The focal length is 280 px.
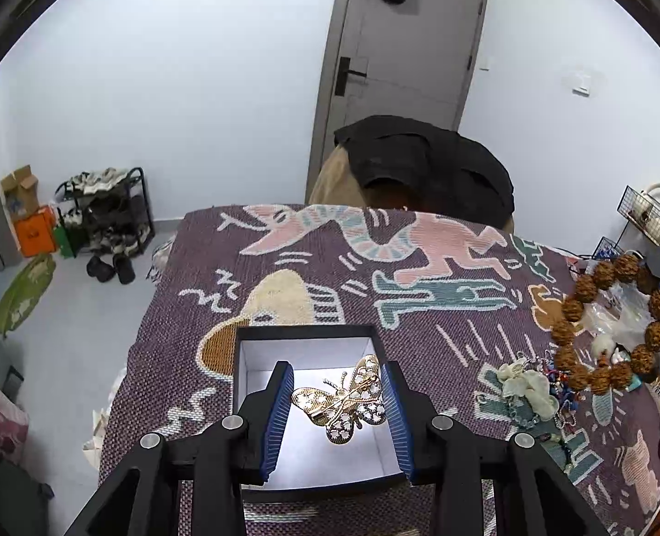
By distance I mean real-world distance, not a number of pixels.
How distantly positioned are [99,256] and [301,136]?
1.431m

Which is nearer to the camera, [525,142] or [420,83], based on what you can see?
[525,142]

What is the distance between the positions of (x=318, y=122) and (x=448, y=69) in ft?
2.840

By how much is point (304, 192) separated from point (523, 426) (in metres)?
1.665

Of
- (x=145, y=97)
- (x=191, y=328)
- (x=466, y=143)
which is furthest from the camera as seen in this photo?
(x=145, y=97)

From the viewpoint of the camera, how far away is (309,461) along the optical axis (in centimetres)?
16.5

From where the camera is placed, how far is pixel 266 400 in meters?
0.086

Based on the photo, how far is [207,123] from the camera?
51.71 inches

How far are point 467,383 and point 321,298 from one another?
0.180m

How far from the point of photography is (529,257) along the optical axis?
46.8 cm

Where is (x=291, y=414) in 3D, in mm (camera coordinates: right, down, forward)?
(-30, 110, 193)

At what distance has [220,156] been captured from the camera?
4.765 feet

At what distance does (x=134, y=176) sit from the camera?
4.278 ft

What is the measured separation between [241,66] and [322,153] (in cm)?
69.7

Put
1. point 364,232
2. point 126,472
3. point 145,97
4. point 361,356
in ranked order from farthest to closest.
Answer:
1. point 145,97
2. point 364,232
3. point 361,356
4. point 126,472

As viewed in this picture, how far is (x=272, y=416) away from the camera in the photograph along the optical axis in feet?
0.260

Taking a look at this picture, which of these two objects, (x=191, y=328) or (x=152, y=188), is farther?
(x=152, y=188)

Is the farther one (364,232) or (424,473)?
(364,232)

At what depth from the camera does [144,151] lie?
4.251 feet

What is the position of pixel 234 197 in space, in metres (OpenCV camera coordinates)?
(-0.580, -0.440, 1.635)

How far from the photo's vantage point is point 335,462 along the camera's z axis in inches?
6.58

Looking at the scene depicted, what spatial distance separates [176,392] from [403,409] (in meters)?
0.194

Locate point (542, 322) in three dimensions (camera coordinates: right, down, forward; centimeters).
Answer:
(31.4, 7.2, 32.8)
